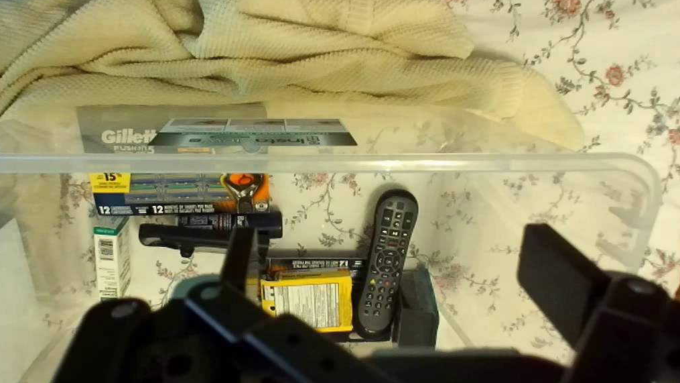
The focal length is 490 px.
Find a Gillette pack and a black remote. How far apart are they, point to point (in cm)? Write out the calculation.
Gillette pack: at (178, 193), depth ~ 56.6 cm
Black remote: at (387, 260), depth ~ 58.3 cm
Offset in the image plane ~ 25.7 cm
Depth offset = 58.3 - 56.6 = 1.7 cm
Distance = sqrt(offset in the image plane**2 + depth offset**2) = sqrt(25.7**2 + 1.7**2) = 25.8 cm
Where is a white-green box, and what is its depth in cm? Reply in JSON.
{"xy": [111, 260], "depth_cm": 58.0}
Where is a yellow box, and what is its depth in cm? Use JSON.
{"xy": [312, 301], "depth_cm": 59.8}
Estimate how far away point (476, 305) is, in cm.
64.7
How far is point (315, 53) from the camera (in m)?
0.485
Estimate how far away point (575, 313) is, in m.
0.130
